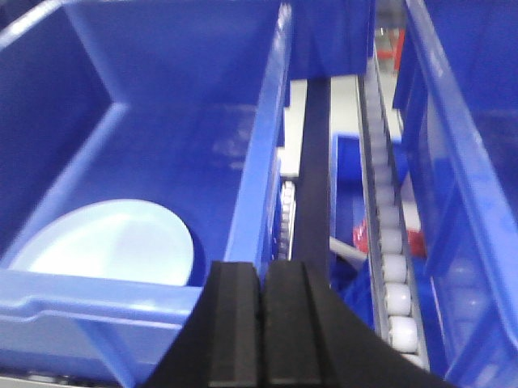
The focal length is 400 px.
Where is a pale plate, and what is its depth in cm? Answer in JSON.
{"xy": [110, 242], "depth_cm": 46.5}
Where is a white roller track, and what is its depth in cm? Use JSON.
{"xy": [388, 242], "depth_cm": 43.8}
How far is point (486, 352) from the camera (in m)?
0.259
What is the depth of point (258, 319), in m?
0.089
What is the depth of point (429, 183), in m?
0.406
